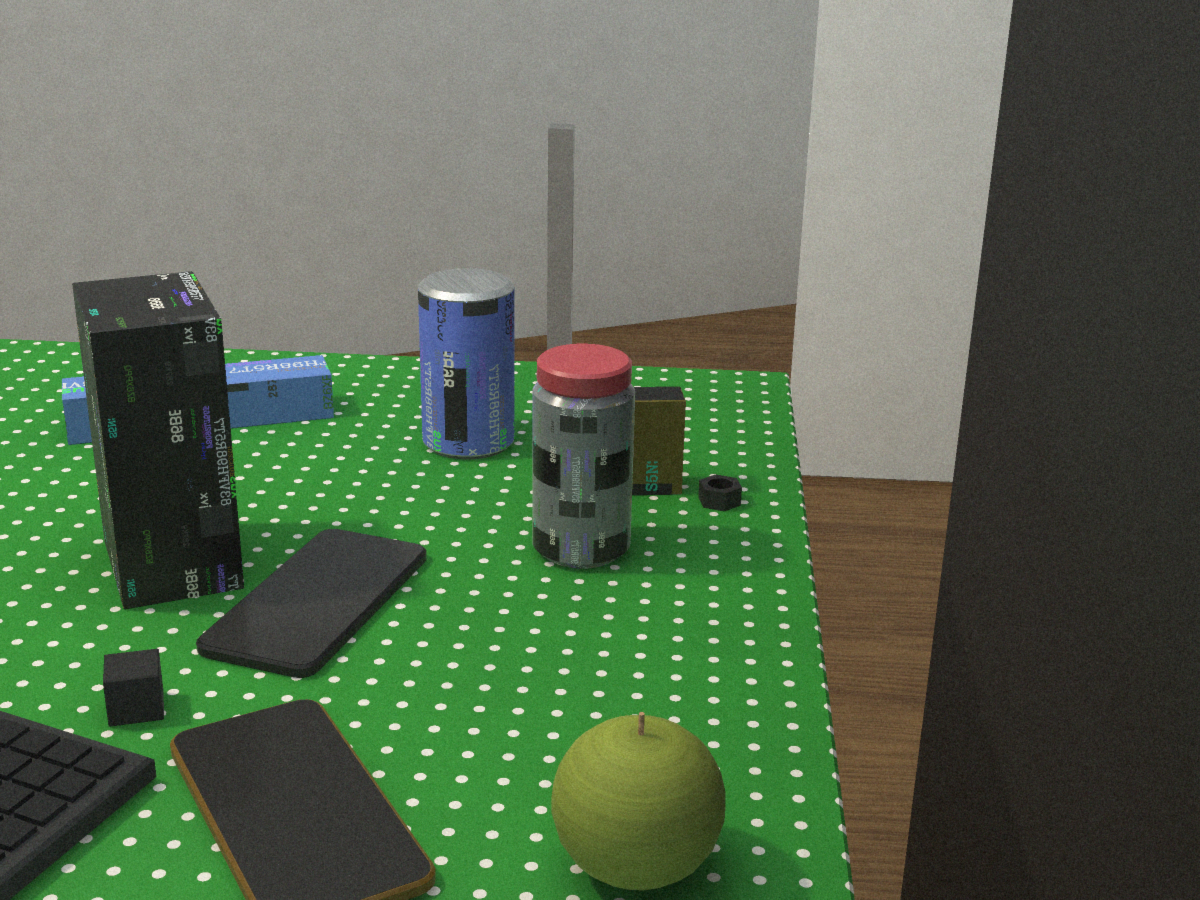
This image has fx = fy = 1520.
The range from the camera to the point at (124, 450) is 0.83 meters.
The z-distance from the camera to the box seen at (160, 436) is 0.84 meters.
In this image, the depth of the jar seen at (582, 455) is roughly 0.89 meters.
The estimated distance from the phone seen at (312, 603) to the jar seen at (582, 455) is 0.18 meters.
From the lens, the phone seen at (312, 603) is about 0.86 meters away.
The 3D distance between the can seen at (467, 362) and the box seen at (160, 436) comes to 0.25 meters.
